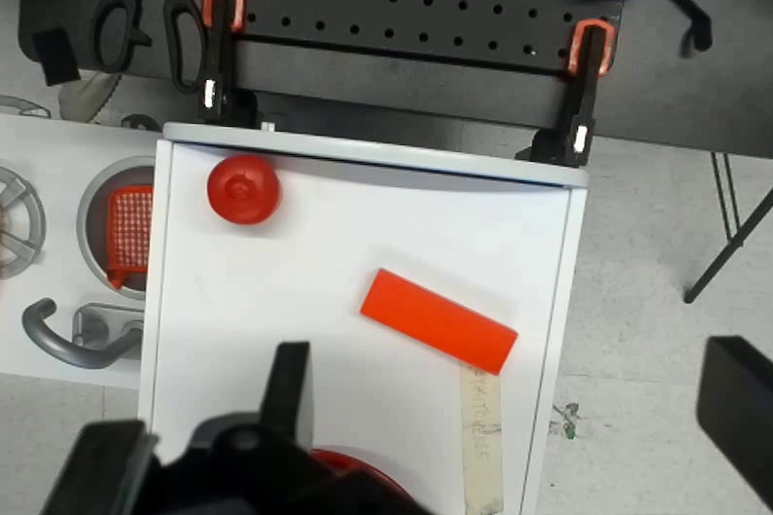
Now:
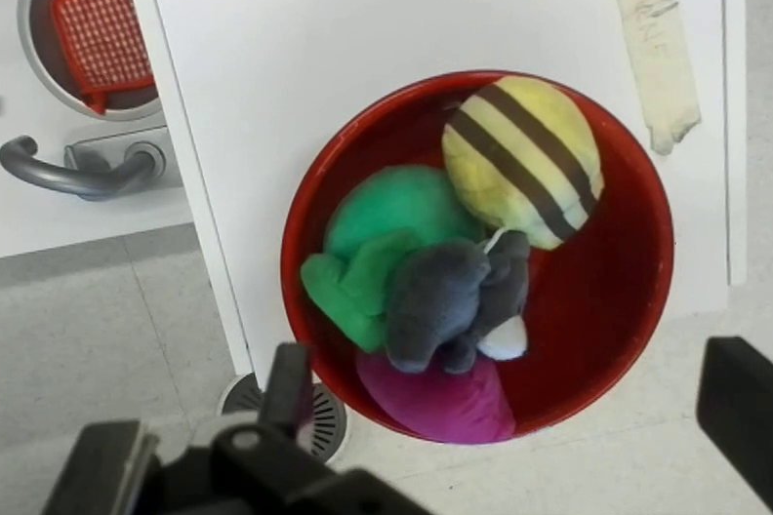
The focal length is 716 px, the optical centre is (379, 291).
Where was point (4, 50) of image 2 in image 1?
[61, 219]
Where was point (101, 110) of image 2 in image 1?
[118, 286]
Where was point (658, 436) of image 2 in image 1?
out of view
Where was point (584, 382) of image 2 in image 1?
out of view
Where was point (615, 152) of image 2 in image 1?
out of view
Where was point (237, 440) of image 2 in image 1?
on the gripper
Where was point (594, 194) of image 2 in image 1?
out of view
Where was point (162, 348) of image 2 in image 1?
hidden
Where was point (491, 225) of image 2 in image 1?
out of view
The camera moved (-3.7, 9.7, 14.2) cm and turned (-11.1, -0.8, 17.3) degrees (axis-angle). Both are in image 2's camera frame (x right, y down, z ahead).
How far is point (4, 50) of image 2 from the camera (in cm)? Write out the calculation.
Match in image 1: (61, 219)
Lens distortion: small
Corrected for the turn = (61, 219) rotated by (11.1, 0.8, -17.3) degrees = (37, 178)
Disparity in y = 178 − 50 = 128 px
Pixels from centre = 178 − 291 = -113 px
Depth = (focal length × move down − pixels from centre × move ahead) / disparity = (716 × 9.7 − (-113) × 14.2) / 128 = (6945.2 − (-1604.6)) / 128 = 8549.8 / 128 = 66.8 cm
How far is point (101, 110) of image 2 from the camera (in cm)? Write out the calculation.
Match in image 1: (118, 286)
Lens distortion: small
Corrected for the turn = (118, 286) rotated by (11.1, 0.8, -17.3) degrees = (116, 226)
Disparity in y = 226 − 110 = 116 px
Pixels from centre = 226 − 291 = -65 px
Depth = (focal length × move down − pixels from centre × move ahead) / disparity = (716 × 9.7 − (-65) × 14.2) / 116 = (6945.2 − (-923)) / 116 = 7868.2 / 116 = 67.8 cm
